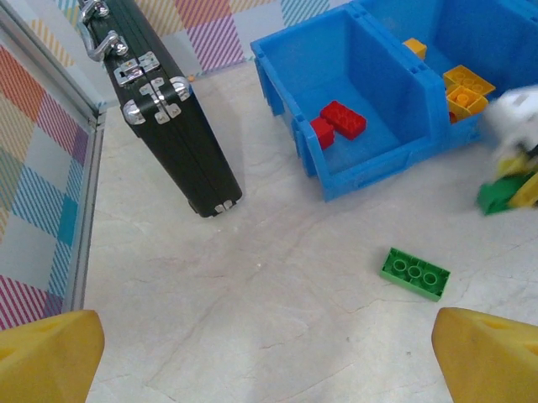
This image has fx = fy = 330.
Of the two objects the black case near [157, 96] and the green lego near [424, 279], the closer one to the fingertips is the black case.
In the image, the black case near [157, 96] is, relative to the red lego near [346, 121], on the left.
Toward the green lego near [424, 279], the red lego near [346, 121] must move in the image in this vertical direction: down.
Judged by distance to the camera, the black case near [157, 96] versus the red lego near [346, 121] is closer.
